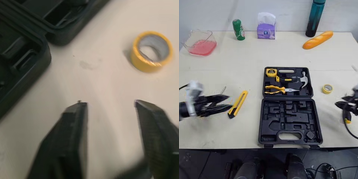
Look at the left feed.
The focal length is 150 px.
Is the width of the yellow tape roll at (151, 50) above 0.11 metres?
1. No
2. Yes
1.

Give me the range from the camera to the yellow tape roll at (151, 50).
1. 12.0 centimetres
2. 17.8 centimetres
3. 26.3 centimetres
2.

